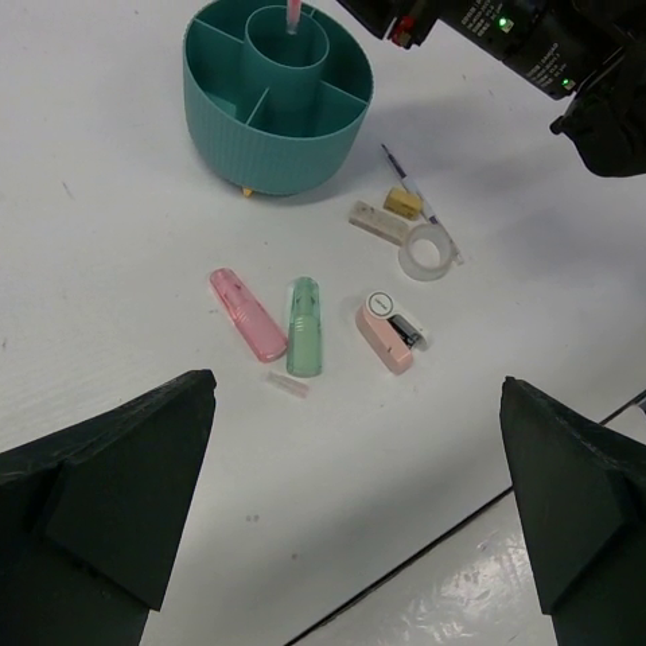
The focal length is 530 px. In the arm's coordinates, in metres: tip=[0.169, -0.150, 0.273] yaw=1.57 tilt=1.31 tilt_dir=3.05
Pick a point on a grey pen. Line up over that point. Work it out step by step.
Grey pen: at (407, 181)
Where the gripper would land: (251, 489)
Gap right in the image ≈ 0.121 m
Gap up in the image ≈ 0.299 m
Image right, in the arm's axes = (cos(yaw), sin(yaw)) = (cos(1.57), sin(1.57)) = (0.001, 1.000)
Image up, in the arm's axes = (-sin(yaw), cos(yaw)) = (-1.000, 0.001)
Move = gap right × image right + gap up × image up = 0.121 × (0.001, 1.000) + 0.299 × (-1.000, 0.001) = (-0.299, 0.121) m
New position = tip + move = (0.169, -0.150) + (-0.299, 0.121) = (-0.130, -0.029) m
Length of the move = √((-0.299)² + 0.121²) = 0.323 m
Already lined up (within 0.02 m)? 0.323 ≥ 0.02, so no
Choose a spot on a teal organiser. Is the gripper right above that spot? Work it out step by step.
Teal organiser: at (275, 100)
Where the gripper would land: (251, 489)
Gap right in the image ≈ -0.020 m (measured parallel to the ground, though from here the point appears right of the landing spot)
Gap up in the image ≈ 0.277 m
Image right, in the arm's axes = (cos(yaw), sin(yaw)) = (cos(1.57), sin(1.57)) = (0.001, 1.000)
Image up, in the arm's axes = (-sin(yaw), cos(yaw)) = (-1.000, 0.001)
Move = gap right × image right + gap up × image up = -0.020 × (0.001, 1.000) + 0.277 × (-1.000, 0.001) = (-0.277, -0.020) m
New position = tip + move = (0.169, -0.150) + (-0.277, -0.020) = (-0.108, -0.170) m
Length of the move = √((-0.277)² + (-0.020)²) = 0.278 m
Lined up (within 0.02 m)? 0.278 ≥ 0.02, so no
